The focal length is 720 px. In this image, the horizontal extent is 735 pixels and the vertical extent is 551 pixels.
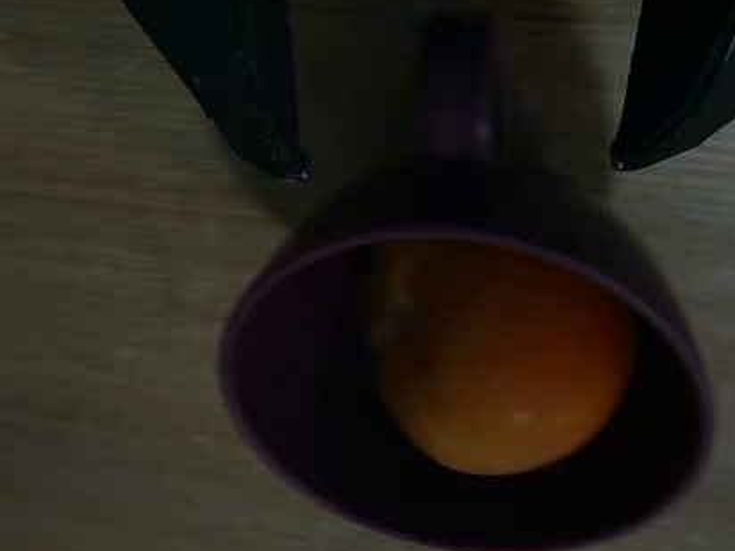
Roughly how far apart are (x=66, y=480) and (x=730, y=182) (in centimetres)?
23.8

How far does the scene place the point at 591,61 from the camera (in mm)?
157

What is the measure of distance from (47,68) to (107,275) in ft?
0.201

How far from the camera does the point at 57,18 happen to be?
0.578ft

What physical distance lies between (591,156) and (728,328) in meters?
0.062

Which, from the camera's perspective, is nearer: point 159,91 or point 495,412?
point 495,412

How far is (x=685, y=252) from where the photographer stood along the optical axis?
178 mm

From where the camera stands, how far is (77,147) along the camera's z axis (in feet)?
0.645

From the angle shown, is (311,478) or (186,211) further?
(186,211)

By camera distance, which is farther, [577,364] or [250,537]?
[250,537]

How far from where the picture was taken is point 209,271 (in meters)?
0.208

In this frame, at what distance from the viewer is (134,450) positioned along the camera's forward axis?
25.5 cm

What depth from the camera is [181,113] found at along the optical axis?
0.185 m

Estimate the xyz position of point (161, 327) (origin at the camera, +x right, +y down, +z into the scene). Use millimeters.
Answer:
(-62, 15, 223)

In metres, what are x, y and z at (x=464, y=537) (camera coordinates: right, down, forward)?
(0.019, 0.052, 0.146)

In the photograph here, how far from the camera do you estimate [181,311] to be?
0.219 m

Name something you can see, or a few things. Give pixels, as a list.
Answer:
- cup (284, 370)

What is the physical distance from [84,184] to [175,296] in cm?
4.0
